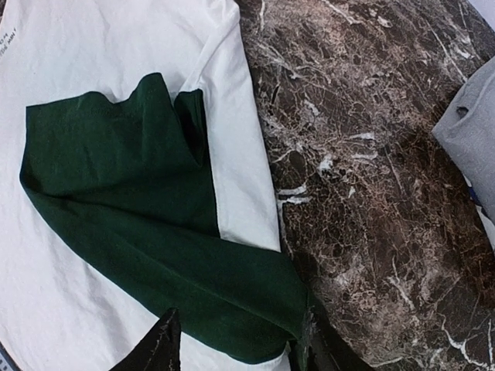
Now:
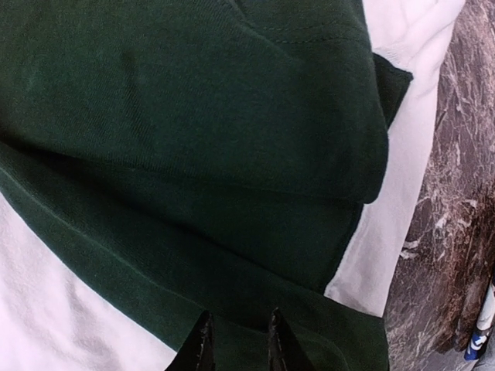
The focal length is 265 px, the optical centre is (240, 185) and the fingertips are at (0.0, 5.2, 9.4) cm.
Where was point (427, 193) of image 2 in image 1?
[288, 148]
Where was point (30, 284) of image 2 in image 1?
[67, 267]
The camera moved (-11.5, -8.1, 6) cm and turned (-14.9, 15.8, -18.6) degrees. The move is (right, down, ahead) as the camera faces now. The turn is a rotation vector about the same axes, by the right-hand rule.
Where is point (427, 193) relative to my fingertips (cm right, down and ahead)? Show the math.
Same point in image 1: (288, 148)
Lens distortion: too large to triangulate
Depth by eye ≈ 13.5 cm
Right of the camera ≈ 11.5 cm
Down from the camera ≈ 0.5 cm
Offset = (right, down, depth) − fingertips = (11.5, 0.5, 13.5) − (0.0, 5.2, 9.4) = (11.5, -4.7, 4.1) cm
Would closing now pinch that exact spot? no
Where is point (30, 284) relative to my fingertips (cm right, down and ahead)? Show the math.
Same point in image 1: (67, 267)
Lens distortion: too large to triangulate
Depth by eye ≈ 9.2 cm
Right of the camera ≈ -10.0 cm
Down from the camera ≈ 4.7 cm
Offset = (right, down, depth) − fingertips = (-10.0, 4.7, 9.2) − (0.0, 5.2, 9.4) = (-10.0, -0.5, -0.2) cm
Would closing now pinch that exact spot? no
